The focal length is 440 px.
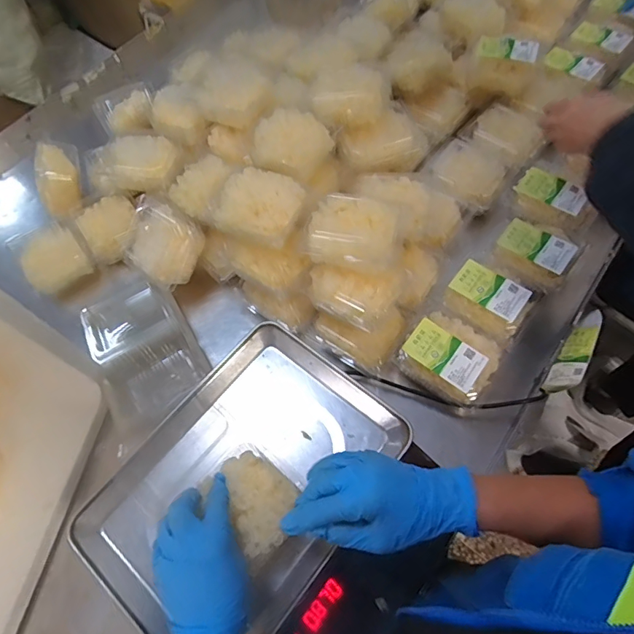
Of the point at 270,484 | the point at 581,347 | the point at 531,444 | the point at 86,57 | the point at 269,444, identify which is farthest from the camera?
the point at 86,57

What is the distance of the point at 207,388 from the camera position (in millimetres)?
539

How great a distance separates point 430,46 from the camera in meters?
0.786

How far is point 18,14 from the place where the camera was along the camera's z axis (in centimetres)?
134.6

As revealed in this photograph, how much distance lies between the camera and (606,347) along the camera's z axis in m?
1.281

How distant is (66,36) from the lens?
6.284 ft

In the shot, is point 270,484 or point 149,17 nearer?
point 270,484

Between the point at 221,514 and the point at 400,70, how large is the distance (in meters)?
0.752

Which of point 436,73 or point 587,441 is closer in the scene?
point 436,73

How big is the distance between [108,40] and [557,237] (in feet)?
5.928

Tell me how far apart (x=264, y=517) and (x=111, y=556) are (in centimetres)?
17.7

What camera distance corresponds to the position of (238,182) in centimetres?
60.9

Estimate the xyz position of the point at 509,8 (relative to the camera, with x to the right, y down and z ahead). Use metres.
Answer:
(0.370, -0.592, 0.844)

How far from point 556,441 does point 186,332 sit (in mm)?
1176

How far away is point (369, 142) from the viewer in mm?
702

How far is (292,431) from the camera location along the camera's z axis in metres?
0.517

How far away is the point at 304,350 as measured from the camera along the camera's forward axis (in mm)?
548

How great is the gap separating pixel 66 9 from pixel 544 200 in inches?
84.87

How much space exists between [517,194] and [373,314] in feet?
1.134

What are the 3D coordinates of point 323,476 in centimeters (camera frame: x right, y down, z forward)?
(0.6, 14.3, 39.4)

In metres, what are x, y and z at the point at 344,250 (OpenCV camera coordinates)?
(0.035, -0.085, 0.562)

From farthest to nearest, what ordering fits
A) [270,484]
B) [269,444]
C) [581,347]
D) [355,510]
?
[581,347], [269,444], [270,484], [355,510]

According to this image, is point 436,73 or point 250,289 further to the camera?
point 436,73
